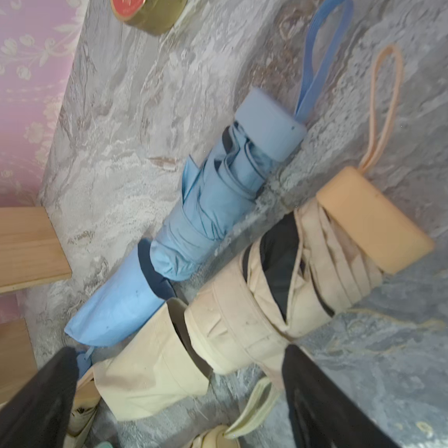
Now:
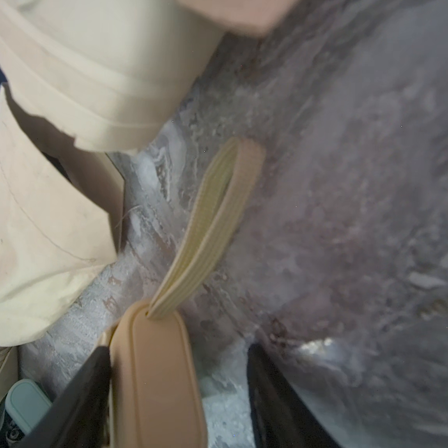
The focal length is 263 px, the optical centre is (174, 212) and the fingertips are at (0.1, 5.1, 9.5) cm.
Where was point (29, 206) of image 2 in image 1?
[171, 364]
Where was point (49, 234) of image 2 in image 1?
[177, 379]
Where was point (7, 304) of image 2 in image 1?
[134, 399]
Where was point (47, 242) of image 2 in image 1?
[174, 382]
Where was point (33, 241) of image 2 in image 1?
[167, 379]
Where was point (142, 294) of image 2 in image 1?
[215, 416]
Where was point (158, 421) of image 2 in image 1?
out of view
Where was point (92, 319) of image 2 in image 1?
[175, 416]
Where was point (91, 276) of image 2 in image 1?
[186, 396]
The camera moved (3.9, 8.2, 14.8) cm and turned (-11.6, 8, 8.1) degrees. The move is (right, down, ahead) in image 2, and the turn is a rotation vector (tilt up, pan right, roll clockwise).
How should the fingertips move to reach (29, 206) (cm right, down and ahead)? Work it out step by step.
Same point in image 1: (171, 364)
Lens distortion: small
Corrected for the turn = (171, 364) rotated by (11.6, -8, -8.1) degrees = (152, 302)
Shift in x = 152 − 29 = 123 px
Pixels from centre = 152 − 174 = -22 px
Depth = (focal length × move right − pixels from centre × move ahead) ÷ shift = (263 × 3.9 − (-22) × 14.8) ÷ 123 = (1025.7 − (-325.6)) ÷ 123 = 1351.3 ÷ 123 = 11.0 cm
Right of the camera = (x − centre x) × depth ÷ focal length = (29 − 174) × 11.0 ÷ 263 = -6.1 cm
Down from the camera = (y − centre y) × depth ÷ focal length = (206 − 212) × 11.0 ÷ 263 = -0.3 cm
From the fingertips = (right, down, depth) − fingertips = (-6.1, -0.3, 11.0) − (0.1, 5.1, 9.5) = (-6.2, -5.4, 1.5) cm
Between the fingers? no
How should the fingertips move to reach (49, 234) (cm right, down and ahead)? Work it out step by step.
Same point in image 1: (177, 379)
Lens distortion: small
Corrected for the turn = (177, 379) rotated by (11.6, -8, -8.1) degrees = (159, 313)
Shift in x = 159 − 49 = 110 px
Pixels from centre = 159 − 174 = -15 px
Depth = (focal length × move right − pixels from centre × move ahead) ÷ shift = (263 × 3.9 − (-15) × 14.8) ÷ 110 = (1025.7 − (-222)) ÷ 110 = 1247.7 ÷ 110 = 11.3 cm
Right of the camera = (x − centre x) × depth ÷ focal length = (49 − 174) × 11.3 ÷ 263 = -5.4 cm
Down from the camera = (y − centre y) × depth ÷ focal length = (234 − 212) × 11.3 ÷ 263 = 0.9 cm
From the fingertips = (right, down, depth) − fingertips = (-5.4, 0.9, 11.3) − (0.1, 5.1, 9.5) = (-5.5, -4.2, 1.8) cm
Between the fingers? no
